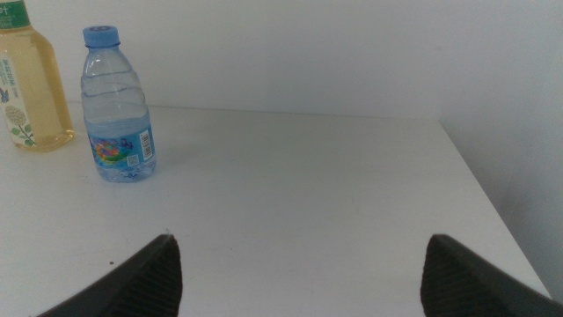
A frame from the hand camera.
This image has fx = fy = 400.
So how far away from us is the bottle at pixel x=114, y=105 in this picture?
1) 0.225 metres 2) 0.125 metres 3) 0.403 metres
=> 3) 0.403 metres
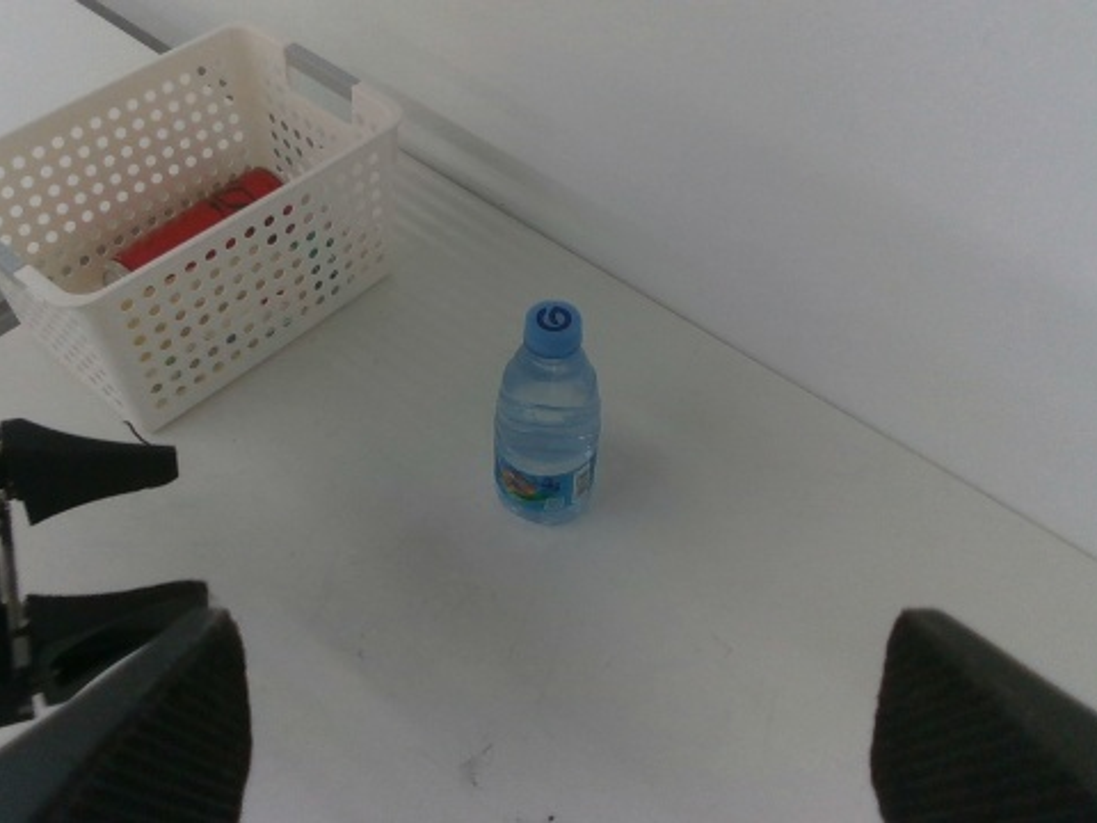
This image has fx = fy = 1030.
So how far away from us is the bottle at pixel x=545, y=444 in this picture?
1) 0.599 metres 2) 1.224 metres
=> 1) 0.599 metres
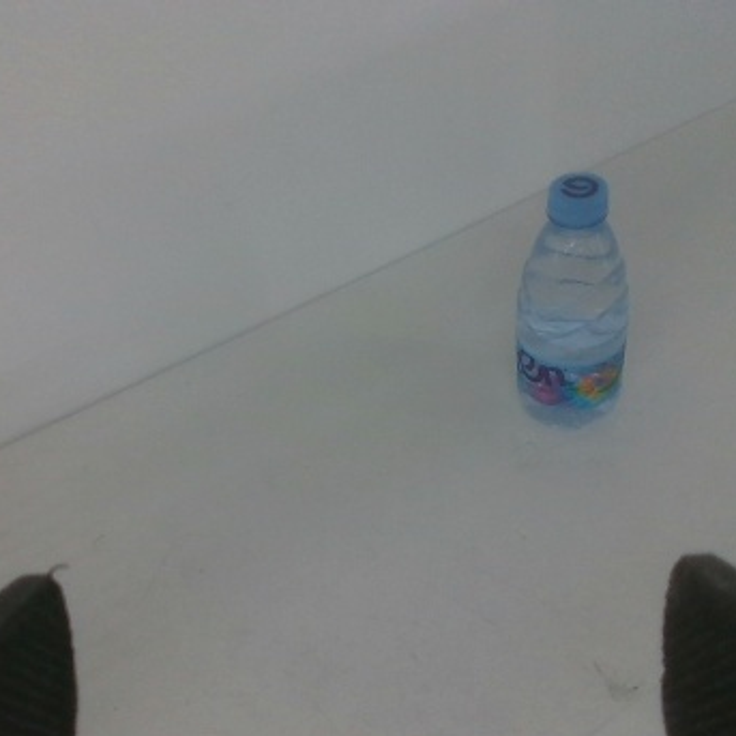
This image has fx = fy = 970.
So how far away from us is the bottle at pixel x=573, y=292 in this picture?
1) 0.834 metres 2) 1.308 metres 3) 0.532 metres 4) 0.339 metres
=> 3) 0.532 metres
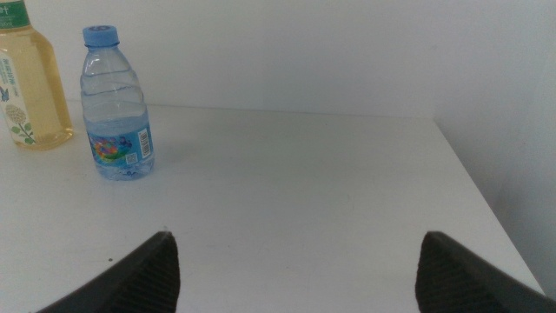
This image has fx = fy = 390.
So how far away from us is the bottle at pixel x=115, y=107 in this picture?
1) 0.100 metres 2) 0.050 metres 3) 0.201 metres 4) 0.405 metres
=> 4) 0.405 metres
